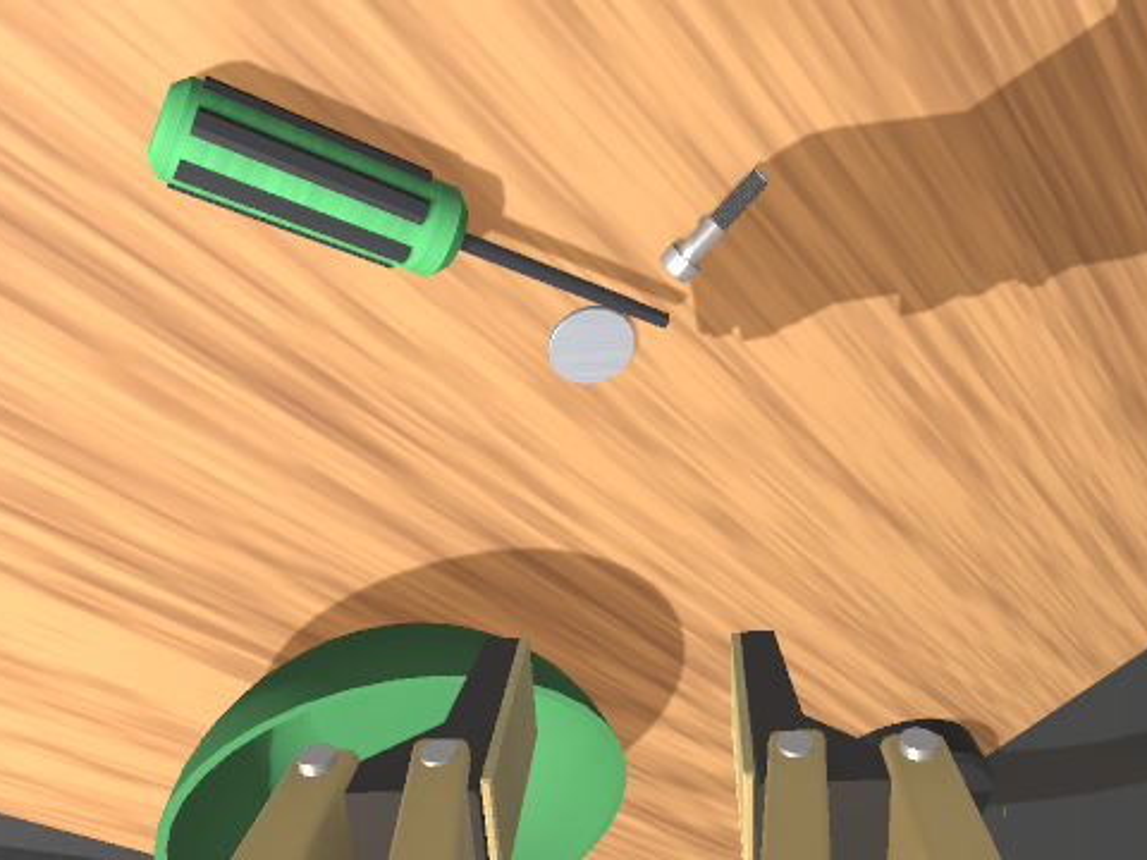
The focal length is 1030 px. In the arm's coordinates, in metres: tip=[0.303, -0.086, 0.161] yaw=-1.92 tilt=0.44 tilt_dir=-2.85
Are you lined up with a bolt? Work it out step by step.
Bolt: at (713, 228)
Going straight down, the gripper lands at: (505, 287)
Error right in the picture ≈ 0.051 m
Error up in the picture ≈ 0.010 m
Picture right, in the arm's axes = (cos(yaw), sin(yaw)) = (cos(-1.92), sin(-1.92)) = (-0.342, -0.940)
Picture up, in the arm's axes = (-sin(yaw), cos(yaw)) = (0.940, -0.342)
Move = error right × picture right + error up × picture up = 0.051 × (-0.342, -0.940) + 0.010 × (0.940, -0.342) = (-0.008, -0.051) m
Goal = tip + move = (0.303, -0.086) + (-0.008, -0.051) = (0.295, -0.137) m
Length of the move = √((-0.008)² + (-0.051)²) = 0.052 m
Lined up (within 0.02 m)? 0.052 ≥ 0.02, so no
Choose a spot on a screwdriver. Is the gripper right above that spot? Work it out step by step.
Screwdriver: at (330, 187)
Going straight down, the gripper lands at: (505, 287)
Error right in the picture ≈ -0.032 m
Error up in the picture ≈ 0.042 m
Picture right, in the arm's axes = (cos(yaw), sin(yaw)) = (cos(-1.92), sin(-1.92)) = (-0.342, -0.940)
Picture up, in the arm's axes = (-sin(yaw), cos(yaw)) = (0.940, -0.342)
Move = error right × picture right + error up × picture up = -0.032 × (-0.342, -0.940) + 0.042 × (0.940, -0.342) = (0.050, 0.016) m
Goal = tip + move = (0.303, -0.086) + (0.050, 0.016) = (0.353, -0.070) m
Length of the move = √(0.050² + 0.016²) = 0.052 m
Lined up (within 0.02 m)? 0.052 ≥ 0.02, so no
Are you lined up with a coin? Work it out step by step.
Coin: at (591, 345)
Going straight down, the gripper lands at: (505, 287)
Error right in the picture ≈ 0.019 m
Error up in the picture ≈ -0.021 m
Picture right, in the arm's axes = (cos(yaw), sin(yaw)) = (cos(-1.92), sin(-1.92)) = (-0.342, -0.940)
Picture up, in the arm's axes = (-sin(yaw), cos(yaw)) = (0.940, -0.342)
Move = error right × picture right + error up × picture up = 0.019 × (-0.342, -0.940) + (-0.021) × (0.940, -0.342) = (-0.026, -0.011) m
Goal = tip + move = (0.303, -0.086) + (-0.026, -0.011) = (0.277, -0.097) m
Length of the move = √((-0.026)² + (-0.011)²) = 0.028 m
Lined up (within 0.02 m)? 0.028 ≥ 0.02, so no
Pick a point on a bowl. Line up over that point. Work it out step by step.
Bowl: at (373, 660)
Going straight down, the gripper lands at: (505, 287)
Error right in the picture ≈ -0.051 m
Error up in the picture ≈ -0.078 m
Picture right, in the arm's axes = (cos(yaw), sin(yaw)) = (cos(-1.92), sin(-1.92)) = (-0.342, -0.940)
Picture up, in the arm's axes = (-sin(yaw), cos(yaw)) = (0.940, -0.342)
Move = error right × picture right + error up × picture up = -0.051 × (-0.342, -0.940) + (-0.078) × (0.940, -0.342) = (-0.056, 0.075) m
Goal = tip + move = (0.303, -0.086) + (-0.056, 0.075) = (0.247, -0.011) m
Length of the move = √((-0.056)² + 0.075²) = 0.094 m
Lined up before the move (within 0.02 m)? 0.094 ≥ 0.02, so no
